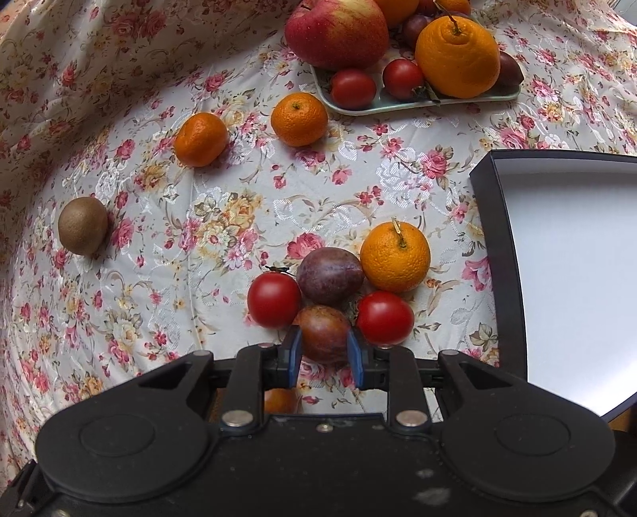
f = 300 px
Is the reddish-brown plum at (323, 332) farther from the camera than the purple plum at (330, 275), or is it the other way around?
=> purple plum
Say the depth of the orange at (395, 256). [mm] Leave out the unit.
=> 163
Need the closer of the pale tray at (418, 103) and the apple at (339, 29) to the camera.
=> apple
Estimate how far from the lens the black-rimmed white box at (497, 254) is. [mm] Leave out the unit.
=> 169
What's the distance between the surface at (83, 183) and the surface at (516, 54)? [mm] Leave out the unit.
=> 476
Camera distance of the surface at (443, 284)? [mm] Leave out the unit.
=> 189
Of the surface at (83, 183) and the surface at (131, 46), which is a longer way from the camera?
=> surface at (83, 183)
